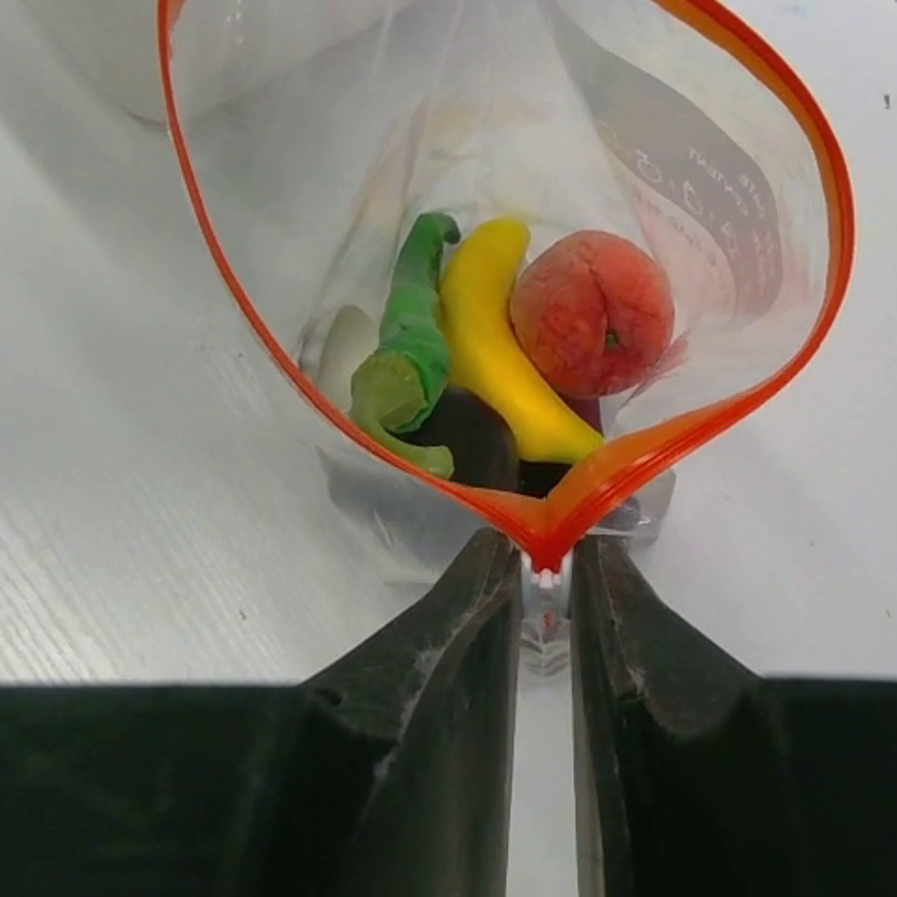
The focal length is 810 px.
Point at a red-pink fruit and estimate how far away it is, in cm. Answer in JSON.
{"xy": [591, 298], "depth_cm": 21.1}
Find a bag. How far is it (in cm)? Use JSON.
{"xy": [342, 144], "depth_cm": 25.1}
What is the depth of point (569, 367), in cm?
21.3
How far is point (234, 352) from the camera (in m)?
0.369
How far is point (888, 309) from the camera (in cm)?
45.8
